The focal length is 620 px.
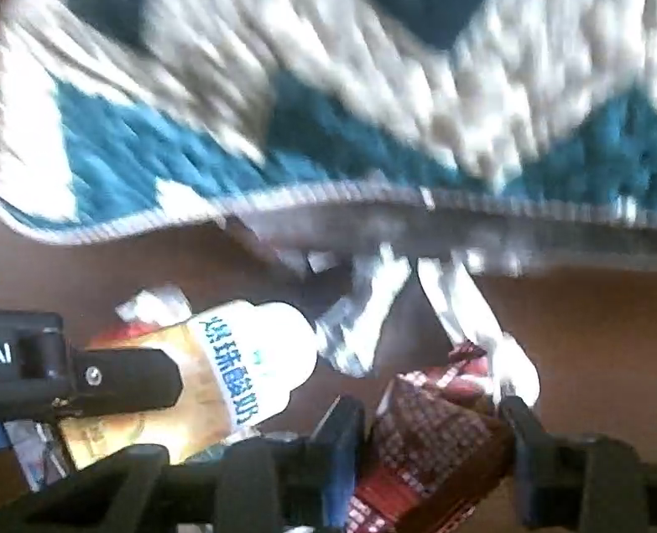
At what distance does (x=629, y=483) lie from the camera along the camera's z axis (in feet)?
0.24

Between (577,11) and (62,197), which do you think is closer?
(577,11)

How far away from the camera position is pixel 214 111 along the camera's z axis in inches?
12.63

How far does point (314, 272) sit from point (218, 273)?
11.6 cm

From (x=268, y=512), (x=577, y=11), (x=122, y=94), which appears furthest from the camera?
(x=122, y=94)

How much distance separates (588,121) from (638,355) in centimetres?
30.1

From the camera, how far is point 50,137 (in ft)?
1.10

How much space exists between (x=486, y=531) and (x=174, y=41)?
16.04 inches

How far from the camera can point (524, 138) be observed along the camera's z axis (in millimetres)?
261

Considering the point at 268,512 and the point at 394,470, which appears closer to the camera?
the point at 268,512

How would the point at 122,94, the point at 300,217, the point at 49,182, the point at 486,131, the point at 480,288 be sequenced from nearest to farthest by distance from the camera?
1. the point at 486,131
2. the point at 122,94
3. the point at 49,182
4. the point at 300,217
5. the point at 480,288

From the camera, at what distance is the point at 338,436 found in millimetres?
108

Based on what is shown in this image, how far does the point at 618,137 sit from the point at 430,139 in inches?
3.35

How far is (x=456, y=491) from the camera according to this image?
11.6 cm

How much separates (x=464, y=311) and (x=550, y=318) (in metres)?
0.07

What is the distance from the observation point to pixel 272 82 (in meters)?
0.27

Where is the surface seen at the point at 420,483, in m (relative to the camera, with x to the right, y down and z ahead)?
(0.017, 0.043, 0.116)

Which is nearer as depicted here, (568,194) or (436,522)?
(436,522)

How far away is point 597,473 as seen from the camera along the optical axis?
0.08 m

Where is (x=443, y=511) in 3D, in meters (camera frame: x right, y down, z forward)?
(0.022, 0.049, 0.116)

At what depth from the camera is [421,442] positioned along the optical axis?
121 mm

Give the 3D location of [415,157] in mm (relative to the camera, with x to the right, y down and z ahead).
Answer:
(42, -53, 298)

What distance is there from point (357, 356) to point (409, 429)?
1.328 ft
